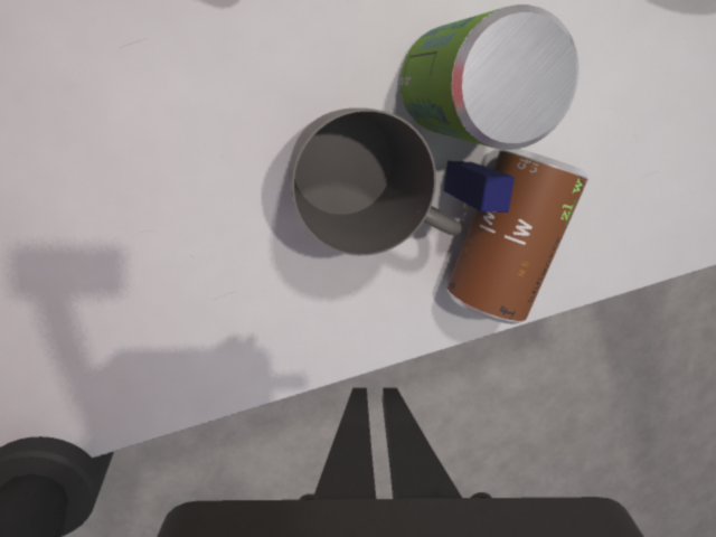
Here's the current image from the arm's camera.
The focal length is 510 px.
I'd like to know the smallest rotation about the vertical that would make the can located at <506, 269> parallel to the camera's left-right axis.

72 degrees

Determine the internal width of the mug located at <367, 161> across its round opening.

8.5 cm

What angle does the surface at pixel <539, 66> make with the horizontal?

0 degrees

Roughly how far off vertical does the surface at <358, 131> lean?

90 degrees

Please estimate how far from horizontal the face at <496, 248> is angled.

46 degrees

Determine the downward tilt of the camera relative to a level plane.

67 degrees

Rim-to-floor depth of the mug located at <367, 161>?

8.0 cm

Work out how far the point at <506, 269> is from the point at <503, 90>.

13.6 cm

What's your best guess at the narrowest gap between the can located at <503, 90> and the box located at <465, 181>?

2.1 cm

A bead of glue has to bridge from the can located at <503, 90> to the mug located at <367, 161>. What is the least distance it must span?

1.8 cm

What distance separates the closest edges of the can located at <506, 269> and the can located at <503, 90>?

2.1 cm

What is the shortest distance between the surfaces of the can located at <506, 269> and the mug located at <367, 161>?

2.2 cm

